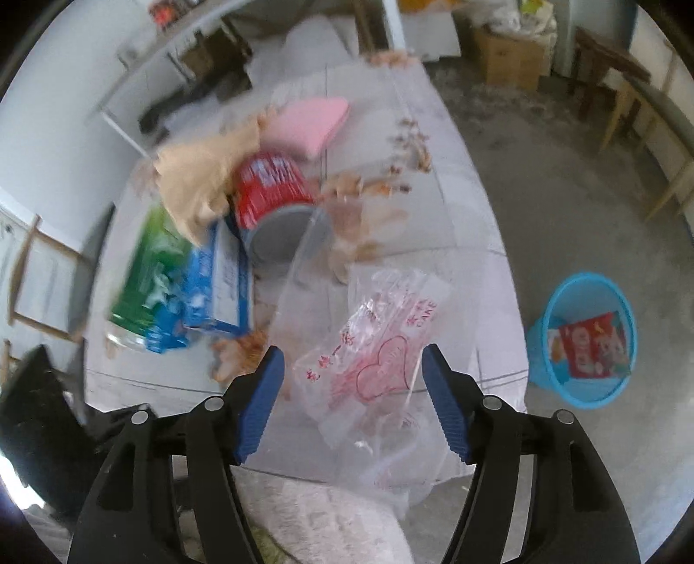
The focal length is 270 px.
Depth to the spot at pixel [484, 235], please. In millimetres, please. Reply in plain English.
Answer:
That's 211 mm.
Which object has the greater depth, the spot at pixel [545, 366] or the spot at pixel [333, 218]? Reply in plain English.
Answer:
The spot at pixel [545, 366] sits farther back.
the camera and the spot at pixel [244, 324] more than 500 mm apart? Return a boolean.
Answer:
false
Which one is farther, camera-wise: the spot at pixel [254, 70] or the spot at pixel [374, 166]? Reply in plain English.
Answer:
Looks like the spot at pixel [254, 70].
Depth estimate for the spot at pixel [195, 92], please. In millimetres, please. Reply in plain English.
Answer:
Looks like 675 mm.
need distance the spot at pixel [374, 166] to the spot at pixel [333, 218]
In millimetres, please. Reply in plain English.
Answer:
Looks like 68 mm.
